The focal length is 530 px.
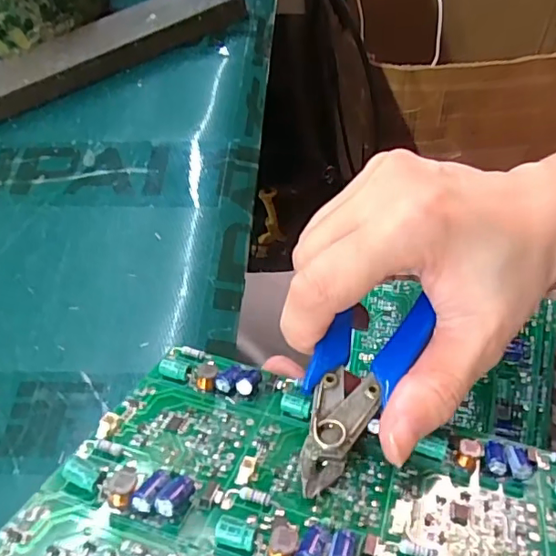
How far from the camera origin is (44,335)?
0.844ft

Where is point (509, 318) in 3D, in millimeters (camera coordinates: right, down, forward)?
(82, 14, 179)

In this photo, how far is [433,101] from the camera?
1.965 feet

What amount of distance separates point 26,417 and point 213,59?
0.735 ft

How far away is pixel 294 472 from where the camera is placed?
16.1cm

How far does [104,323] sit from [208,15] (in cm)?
20.1

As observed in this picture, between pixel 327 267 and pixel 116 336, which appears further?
pixel 116 336

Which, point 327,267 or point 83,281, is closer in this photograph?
point 327,267

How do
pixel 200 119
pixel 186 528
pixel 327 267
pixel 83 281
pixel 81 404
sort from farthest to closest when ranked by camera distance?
pixel 200 119, pixel 83 281, pixel 81 404, pixel 327 267, pixel 186 528

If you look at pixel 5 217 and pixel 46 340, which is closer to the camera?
pixel 46 340

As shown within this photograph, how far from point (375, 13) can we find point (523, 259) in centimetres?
49.6

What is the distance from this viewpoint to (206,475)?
0.158m

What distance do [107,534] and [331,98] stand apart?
0.730m

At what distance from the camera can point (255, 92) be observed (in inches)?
12.44

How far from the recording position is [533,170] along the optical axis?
0.732 feet

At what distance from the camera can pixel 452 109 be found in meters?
0.608

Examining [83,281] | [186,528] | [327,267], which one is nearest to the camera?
[186,528]

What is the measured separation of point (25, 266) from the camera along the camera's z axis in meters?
0.277

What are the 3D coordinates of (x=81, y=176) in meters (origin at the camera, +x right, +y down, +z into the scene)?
(-0.105, -0.056, 0.298)

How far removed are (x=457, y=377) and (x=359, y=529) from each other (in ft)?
0.179

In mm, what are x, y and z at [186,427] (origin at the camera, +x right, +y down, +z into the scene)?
(-29, 48, 174)

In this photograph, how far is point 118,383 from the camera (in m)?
0.241

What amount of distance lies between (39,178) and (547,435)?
0.308 meters
